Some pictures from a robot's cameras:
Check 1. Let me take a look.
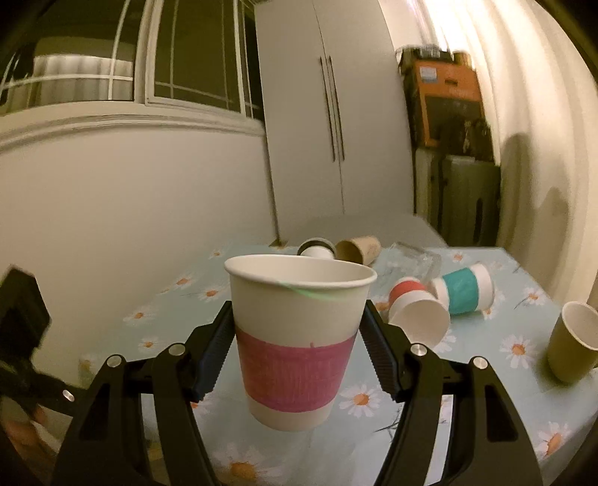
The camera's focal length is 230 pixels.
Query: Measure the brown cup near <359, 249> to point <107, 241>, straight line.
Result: Roughly 71 cm
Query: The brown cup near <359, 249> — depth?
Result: Roughly 39 cm
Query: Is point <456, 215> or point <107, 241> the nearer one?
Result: Point <107, 241>
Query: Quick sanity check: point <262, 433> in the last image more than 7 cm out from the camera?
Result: Yep
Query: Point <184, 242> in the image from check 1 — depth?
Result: Roughly 90 cm
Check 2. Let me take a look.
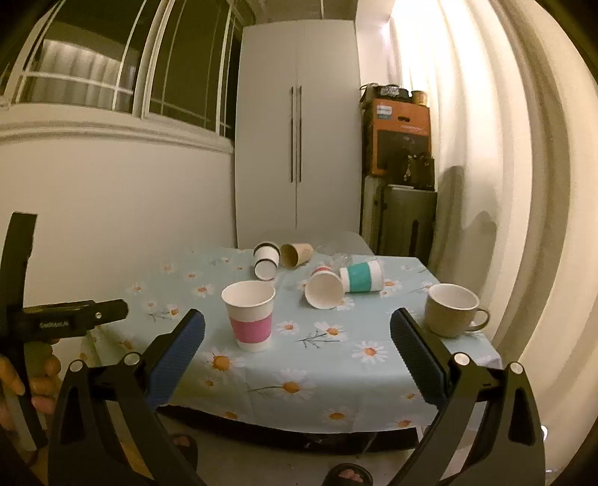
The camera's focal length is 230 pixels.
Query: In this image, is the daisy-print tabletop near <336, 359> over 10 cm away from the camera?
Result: Yep
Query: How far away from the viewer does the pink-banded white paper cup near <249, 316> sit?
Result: Roughly 29 cm
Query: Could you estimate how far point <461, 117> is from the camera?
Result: Roughly 80 cm
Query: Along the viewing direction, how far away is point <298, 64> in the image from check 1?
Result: Roughly 126 cm
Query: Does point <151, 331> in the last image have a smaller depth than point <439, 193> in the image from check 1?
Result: Yep
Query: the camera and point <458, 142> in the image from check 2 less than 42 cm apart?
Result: Nope
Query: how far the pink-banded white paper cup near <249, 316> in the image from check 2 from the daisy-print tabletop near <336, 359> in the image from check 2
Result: Roughly 14 cm
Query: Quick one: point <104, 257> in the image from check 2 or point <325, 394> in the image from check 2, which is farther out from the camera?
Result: Point <104, 257> in the image from check 2
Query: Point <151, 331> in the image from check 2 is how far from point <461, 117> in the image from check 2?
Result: Roughly 145 cm
